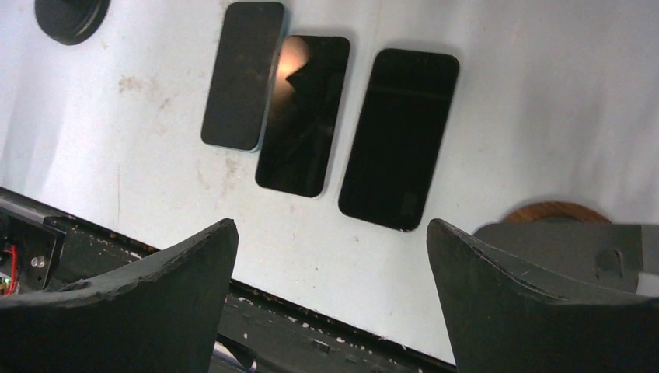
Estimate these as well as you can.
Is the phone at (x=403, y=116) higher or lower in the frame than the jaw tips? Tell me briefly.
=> In the frame, the phone at (x=403, y=116) appears higher than the jaw tips.
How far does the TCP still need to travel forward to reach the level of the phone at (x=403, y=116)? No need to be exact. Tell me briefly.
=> Approx. 6 in.
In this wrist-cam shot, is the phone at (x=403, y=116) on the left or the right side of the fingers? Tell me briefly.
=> Right for the phone at (x=403, y=116).
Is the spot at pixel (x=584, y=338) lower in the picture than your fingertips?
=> Yes.
